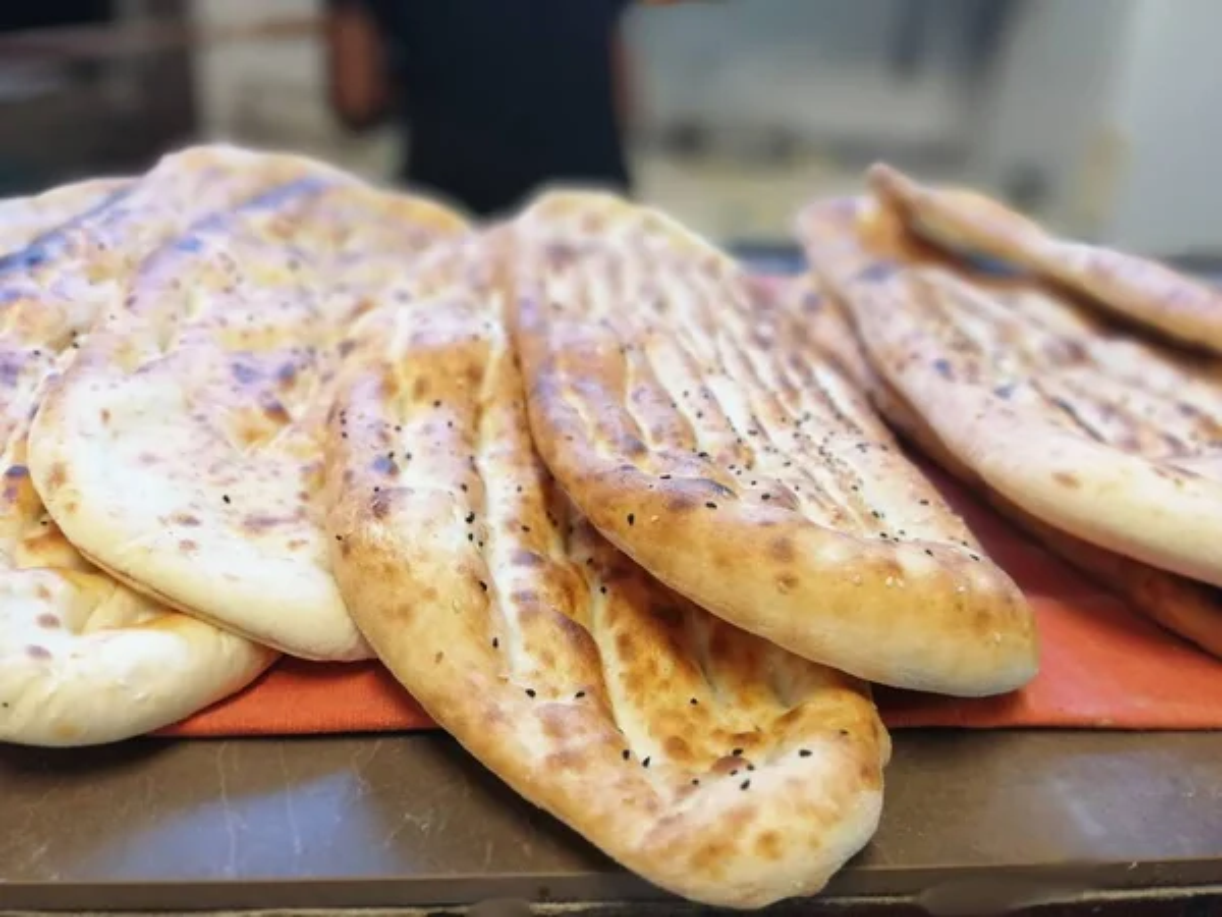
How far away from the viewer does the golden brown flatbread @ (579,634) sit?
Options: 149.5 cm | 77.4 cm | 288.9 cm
77.4 cm
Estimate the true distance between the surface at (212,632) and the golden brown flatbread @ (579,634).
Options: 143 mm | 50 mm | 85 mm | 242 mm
143 mm
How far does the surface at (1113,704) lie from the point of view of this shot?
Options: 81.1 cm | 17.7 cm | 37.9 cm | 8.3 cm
81.1 cm
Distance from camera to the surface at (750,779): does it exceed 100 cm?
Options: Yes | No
No
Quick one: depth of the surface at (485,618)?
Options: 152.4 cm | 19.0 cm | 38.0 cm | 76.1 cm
76.1 cm
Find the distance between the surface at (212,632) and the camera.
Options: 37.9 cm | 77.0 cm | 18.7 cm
77.0 cm
